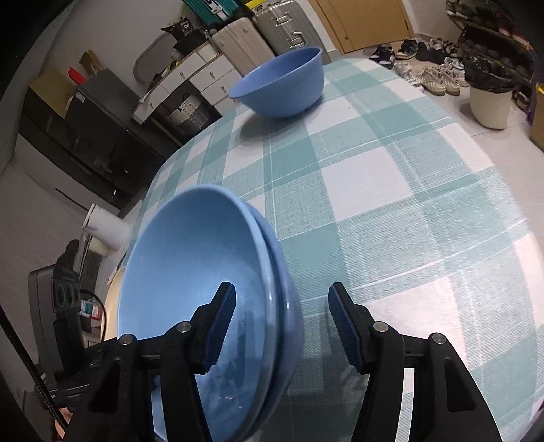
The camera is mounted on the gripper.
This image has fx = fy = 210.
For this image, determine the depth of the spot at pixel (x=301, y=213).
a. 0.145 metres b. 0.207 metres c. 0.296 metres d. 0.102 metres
b
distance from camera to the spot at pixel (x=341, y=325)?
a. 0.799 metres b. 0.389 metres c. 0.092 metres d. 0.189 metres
c
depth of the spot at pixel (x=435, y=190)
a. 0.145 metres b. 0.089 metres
a
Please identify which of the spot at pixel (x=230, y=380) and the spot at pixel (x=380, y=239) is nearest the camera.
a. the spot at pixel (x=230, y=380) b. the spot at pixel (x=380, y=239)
a
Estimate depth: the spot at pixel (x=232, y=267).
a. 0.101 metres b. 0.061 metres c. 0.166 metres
c
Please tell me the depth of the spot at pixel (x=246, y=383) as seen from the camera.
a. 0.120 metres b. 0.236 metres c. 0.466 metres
a
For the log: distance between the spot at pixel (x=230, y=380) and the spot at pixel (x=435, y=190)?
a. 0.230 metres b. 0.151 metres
a
